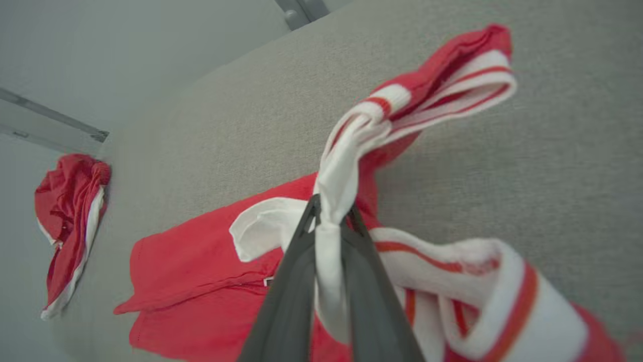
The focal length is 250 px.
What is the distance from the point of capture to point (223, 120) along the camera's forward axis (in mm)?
324

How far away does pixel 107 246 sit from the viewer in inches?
15.09

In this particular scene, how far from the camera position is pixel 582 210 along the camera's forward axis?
13.5cm

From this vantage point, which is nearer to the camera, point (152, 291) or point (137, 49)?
point (152, 291)

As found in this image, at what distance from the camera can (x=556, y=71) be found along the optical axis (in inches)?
6.32

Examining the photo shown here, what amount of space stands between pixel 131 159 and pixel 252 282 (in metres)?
0.364

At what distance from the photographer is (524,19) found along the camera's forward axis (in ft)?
0.598

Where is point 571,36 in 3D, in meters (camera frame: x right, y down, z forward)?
(0.174, -0.099, 0.162)

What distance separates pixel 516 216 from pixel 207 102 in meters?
0.381

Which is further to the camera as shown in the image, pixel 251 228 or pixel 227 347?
pixel 227 347

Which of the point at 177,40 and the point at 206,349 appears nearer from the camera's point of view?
the point at 206,349

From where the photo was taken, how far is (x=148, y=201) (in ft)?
1.157

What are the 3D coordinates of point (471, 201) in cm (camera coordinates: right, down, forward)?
(10.0, 1.5, 16.3)

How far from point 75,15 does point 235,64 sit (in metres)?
0.566

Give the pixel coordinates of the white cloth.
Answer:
(333, 200)

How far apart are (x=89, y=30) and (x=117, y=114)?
0.392 meters

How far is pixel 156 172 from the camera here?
1.196 ft

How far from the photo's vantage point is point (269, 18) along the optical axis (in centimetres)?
59.8
